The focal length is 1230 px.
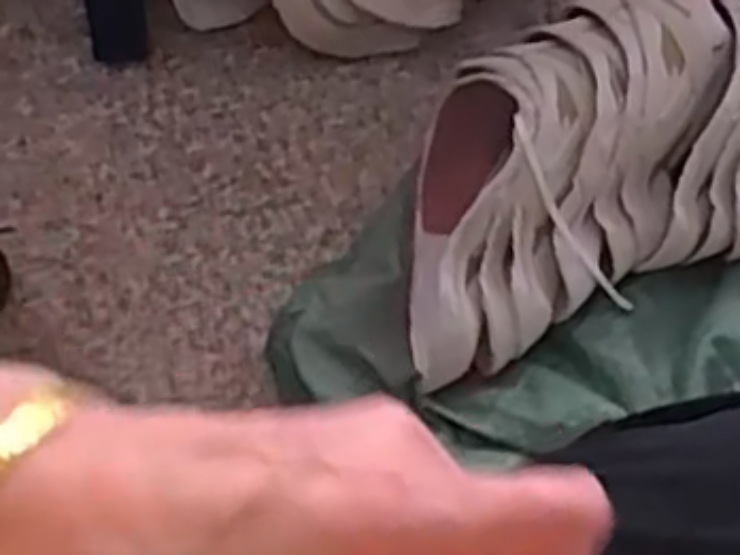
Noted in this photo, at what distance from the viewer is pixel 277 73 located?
1.061 metres

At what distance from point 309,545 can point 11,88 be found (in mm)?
880

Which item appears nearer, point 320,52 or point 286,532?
point 286,532

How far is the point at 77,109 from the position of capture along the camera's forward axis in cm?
105.8

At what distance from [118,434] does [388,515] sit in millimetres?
68

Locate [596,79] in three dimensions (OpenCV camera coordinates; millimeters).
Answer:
(160, -140, 853)

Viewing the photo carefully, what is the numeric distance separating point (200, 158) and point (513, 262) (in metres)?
0.311

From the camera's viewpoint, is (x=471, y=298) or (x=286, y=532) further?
(x=471, y=298)

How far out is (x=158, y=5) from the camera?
1.078 meters

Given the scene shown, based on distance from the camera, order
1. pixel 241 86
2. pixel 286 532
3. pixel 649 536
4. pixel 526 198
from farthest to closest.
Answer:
pixel 241 86, pixel 526 198, pixel 649 536, pixel 286 532

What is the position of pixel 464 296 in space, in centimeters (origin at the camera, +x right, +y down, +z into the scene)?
(6.5, 1.3, 83.3)

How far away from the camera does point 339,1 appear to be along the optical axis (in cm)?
103.1

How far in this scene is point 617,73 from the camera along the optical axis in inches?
33.41

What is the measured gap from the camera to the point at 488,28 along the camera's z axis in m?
1.050

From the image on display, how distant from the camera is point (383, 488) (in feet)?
0.916

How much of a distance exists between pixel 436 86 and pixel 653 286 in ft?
0.911

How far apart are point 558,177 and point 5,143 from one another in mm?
477

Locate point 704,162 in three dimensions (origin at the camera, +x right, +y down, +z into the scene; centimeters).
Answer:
(23.7, -8.1, 84.8)

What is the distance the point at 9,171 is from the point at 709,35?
22.36 inches

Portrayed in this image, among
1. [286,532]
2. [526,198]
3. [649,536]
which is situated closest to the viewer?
[286,532]

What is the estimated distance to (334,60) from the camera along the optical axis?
41.66 inches

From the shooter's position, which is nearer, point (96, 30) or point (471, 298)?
point (471, 298)

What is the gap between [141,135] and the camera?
1037mm
